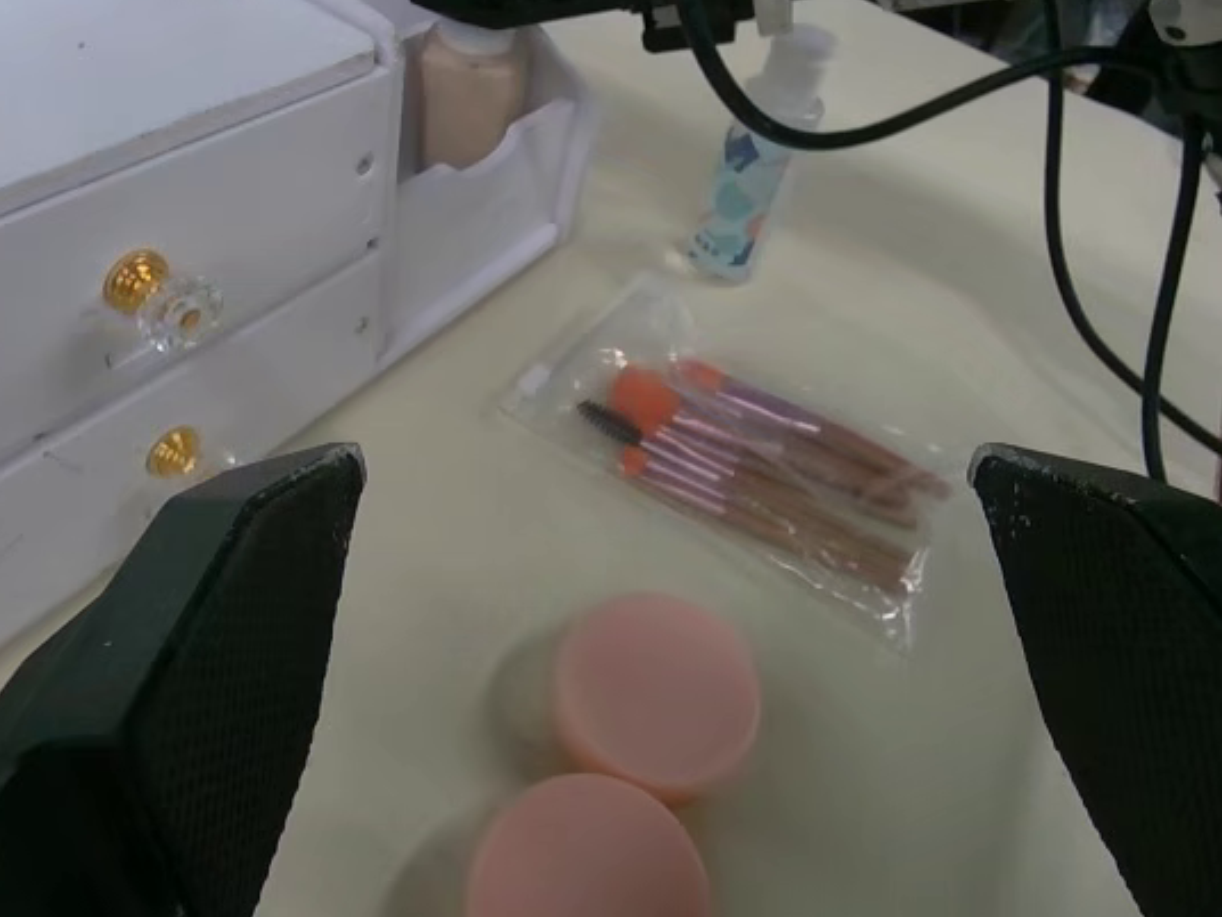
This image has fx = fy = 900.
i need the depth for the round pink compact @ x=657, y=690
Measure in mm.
Approximately 234 millimetres.

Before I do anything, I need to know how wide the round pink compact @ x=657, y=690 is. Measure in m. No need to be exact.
Just about 0.05 metres.

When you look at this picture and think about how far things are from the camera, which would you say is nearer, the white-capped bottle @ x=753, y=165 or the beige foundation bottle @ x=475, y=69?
Looks like the beige foundation bottle.

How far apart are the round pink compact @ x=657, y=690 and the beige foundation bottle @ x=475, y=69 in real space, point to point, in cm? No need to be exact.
Roughly 20 centimetres.

